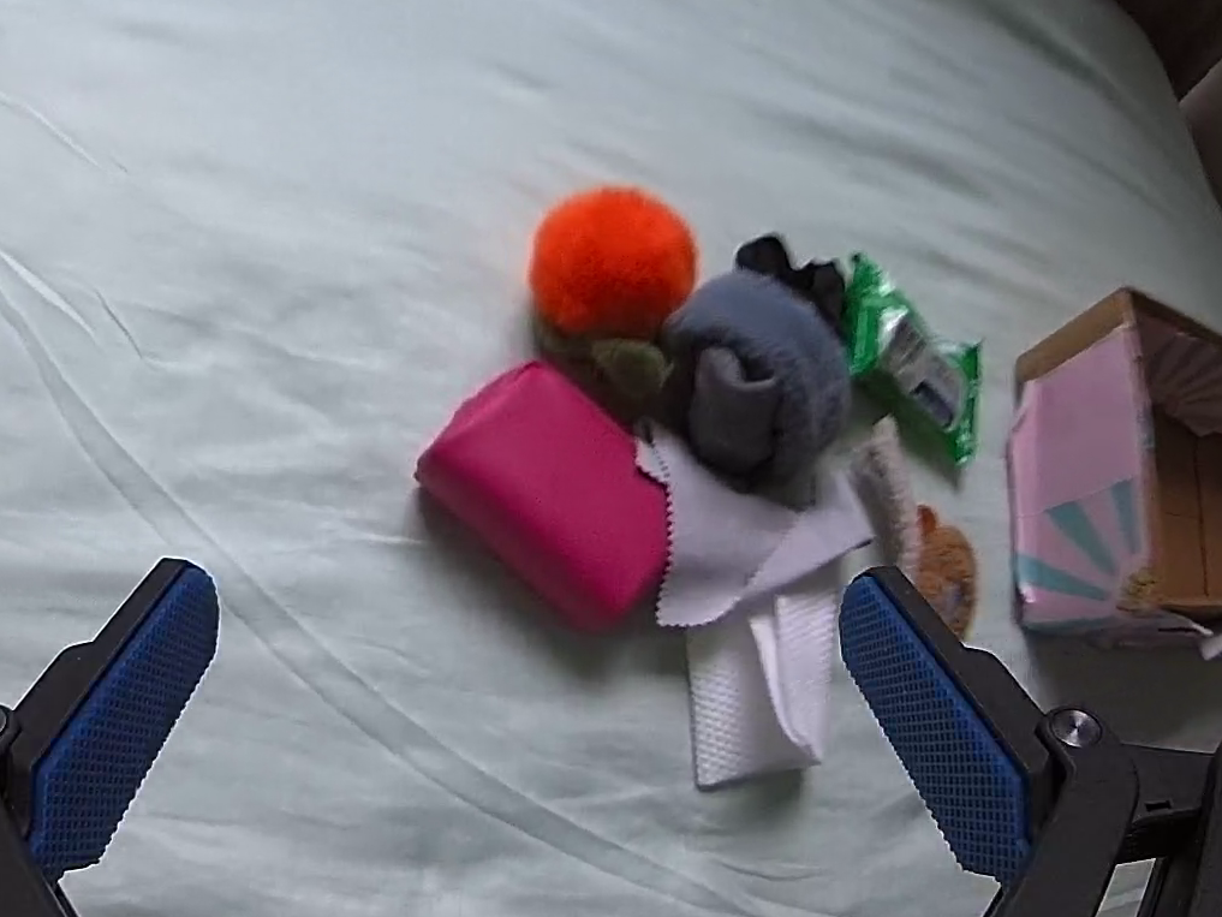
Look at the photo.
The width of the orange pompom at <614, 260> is 7.0 cm.
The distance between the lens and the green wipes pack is 33.6 cm.
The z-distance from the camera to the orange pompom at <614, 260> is 29.6 cm.
